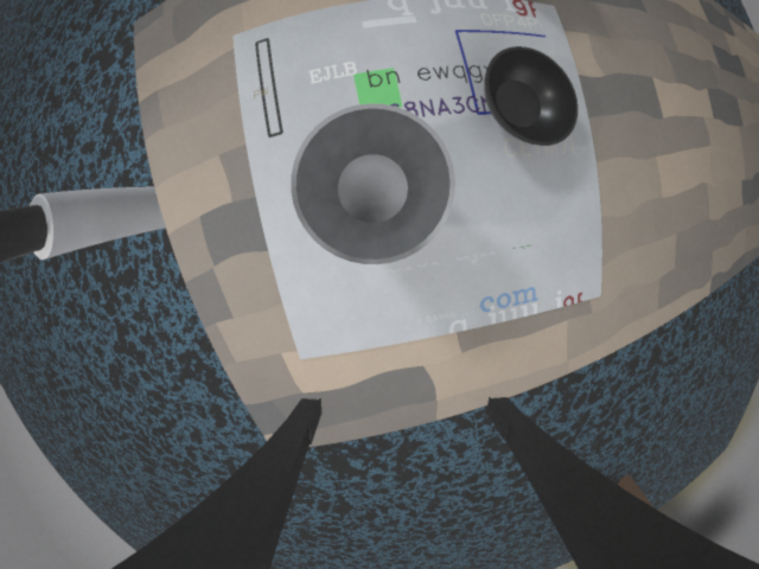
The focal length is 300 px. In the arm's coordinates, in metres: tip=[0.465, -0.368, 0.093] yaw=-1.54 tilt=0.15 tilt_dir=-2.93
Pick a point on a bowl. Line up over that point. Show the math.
Bowl: at (530, 96)
Where the gripper would land: (385, 278)
Gap right in the picture ≈ 0.129 m
Gap up in the picture ≈ 0.175 m
Picture right, in the arm's axes = (cos(yaw), sin(yaw)) = (cos(-1.54), sin(-1.54)) = (0.031, -1.000)
Picture up, in the arm's axes = (-sin(yaw), cos(yaw)) = (1.000, 0.031)
Move = gap right × picture right + gap up × picture up = 0.129 × (0.031, -1.000) + 0.175 × (1.000, 0.031) = (0.179, -0.124) m
Goal = tip + move = (0.465, -0.368) + (0.179, -0.124) = (0.644, -0.492) m
Distance to move = √(0.179² + (-0.124)²) = 0.218 m
Lined up already (within 0.02 m)? 0.218 ≥ 0.02, so no
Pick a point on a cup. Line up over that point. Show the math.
Cup: at (372, 184)
Where the gripper would land: (385, 278)
Gap right in the picture ≈ -0.013 m
Gap up in the picture ≈ 0.080 m
Picture right, in the arm's axes = (cos(yaw), sin(yaw)) = (cos(-1.54), sin(-1.54)) = (0.031, -1.000)
Picture up, in the arm's axes = (-sin(yaw), cos(yaw)) = (1.000, 0.031)
Move = gap right × picture right + gap up × picture up = -0.013 × (0.031, -1.000) + 0.080 × (1.000, 0.031) = (0.080, 0.015) m
Goal = tip + move = (0.465, -0.368) + (0.080, 0.015) = (0.545, -0.353) m
Distance to move = √(0.080² + 0.015²) = 0.081 m
Lined up already (within 0.02 m)? 0.081 ≥ 0.02, so no
